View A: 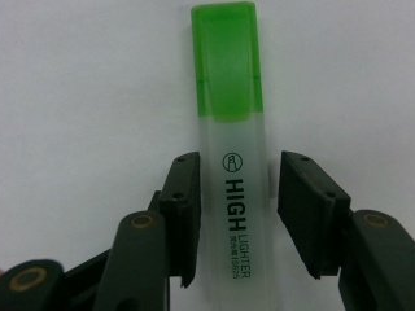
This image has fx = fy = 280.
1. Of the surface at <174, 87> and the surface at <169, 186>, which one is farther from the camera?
the surface at <174, 87>
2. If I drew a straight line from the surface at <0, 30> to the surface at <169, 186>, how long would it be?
10.6 cm
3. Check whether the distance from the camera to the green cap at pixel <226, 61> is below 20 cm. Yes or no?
yes
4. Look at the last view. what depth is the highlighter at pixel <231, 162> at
9.7 cm
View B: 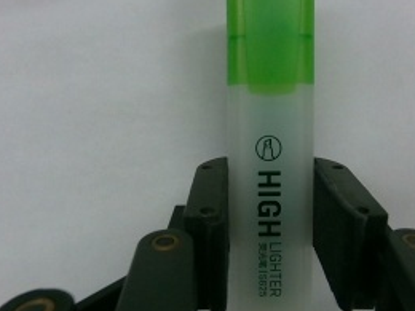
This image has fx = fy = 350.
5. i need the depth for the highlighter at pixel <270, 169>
8.8 cm
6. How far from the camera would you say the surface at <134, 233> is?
13.2 cm
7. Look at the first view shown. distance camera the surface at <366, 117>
11.8 cm
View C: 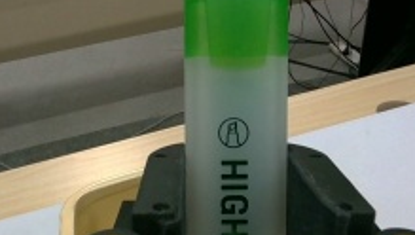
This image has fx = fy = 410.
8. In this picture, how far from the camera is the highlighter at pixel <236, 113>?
8.8 cm
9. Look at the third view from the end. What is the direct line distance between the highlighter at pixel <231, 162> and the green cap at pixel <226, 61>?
4.1 cm
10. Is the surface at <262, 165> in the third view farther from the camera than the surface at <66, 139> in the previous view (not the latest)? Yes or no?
no
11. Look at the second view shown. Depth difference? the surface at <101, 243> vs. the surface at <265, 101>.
4.7 cm
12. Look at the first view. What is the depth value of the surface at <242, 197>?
9.7 cm
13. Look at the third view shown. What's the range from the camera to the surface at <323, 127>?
46.0 cm
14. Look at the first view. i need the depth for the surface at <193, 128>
12.1 cm
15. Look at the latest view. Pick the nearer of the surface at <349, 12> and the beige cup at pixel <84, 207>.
the beige cup at pixel <84, 207>
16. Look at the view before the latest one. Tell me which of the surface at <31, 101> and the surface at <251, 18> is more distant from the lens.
the surface at <31, 101>
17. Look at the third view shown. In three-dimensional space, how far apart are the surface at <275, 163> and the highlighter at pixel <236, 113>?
1.4 cm
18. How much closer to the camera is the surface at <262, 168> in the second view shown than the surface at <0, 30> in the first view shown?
3.2 cm
